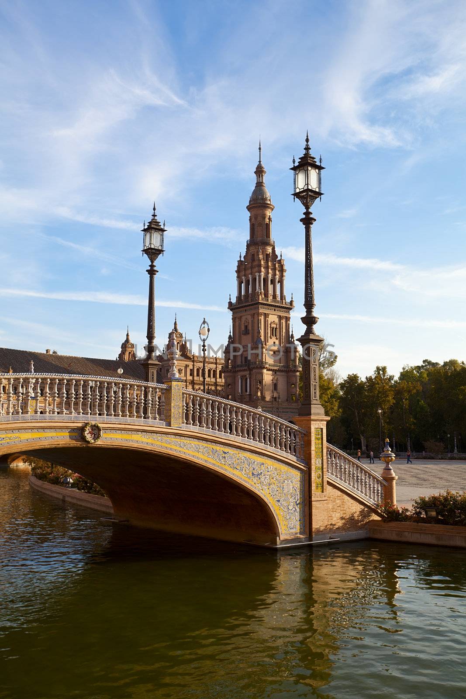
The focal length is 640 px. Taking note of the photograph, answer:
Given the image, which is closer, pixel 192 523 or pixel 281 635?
pixel 281 635

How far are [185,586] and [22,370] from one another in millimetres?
53210

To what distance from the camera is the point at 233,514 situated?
18.3 m

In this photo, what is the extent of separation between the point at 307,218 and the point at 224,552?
31.3ft

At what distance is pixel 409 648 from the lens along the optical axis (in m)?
9.83

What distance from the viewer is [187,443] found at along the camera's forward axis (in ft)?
49.6

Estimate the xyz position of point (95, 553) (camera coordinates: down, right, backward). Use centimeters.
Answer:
(553, -372, -1728)

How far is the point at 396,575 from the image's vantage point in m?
14.1

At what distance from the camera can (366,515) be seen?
18.5m

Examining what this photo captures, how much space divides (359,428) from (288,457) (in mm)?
60887

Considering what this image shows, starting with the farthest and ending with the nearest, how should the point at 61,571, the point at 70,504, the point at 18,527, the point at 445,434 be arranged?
the point at 445,434 > the point at 70,504 > the point at 18,527 > the point at 61,571

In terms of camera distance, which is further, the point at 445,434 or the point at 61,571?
the point at 445,434

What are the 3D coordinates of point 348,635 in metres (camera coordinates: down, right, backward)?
(4.69, 1.90, -10.47)

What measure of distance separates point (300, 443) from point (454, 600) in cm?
625

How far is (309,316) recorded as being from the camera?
17.7 meters

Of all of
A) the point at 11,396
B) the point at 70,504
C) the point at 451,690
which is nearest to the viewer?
the point at 451,690

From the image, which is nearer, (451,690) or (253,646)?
(451,690)

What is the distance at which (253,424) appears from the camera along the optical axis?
1716 centimetres

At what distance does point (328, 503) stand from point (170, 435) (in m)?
5.54

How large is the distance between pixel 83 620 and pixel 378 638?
5.16 m

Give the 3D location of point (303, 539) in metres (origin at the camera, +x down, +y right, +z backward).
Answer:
(5.11, 1.90, -17.19)

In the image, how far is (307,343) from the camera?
689 inches

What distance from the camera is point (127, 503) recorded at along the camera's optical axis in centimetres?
2241
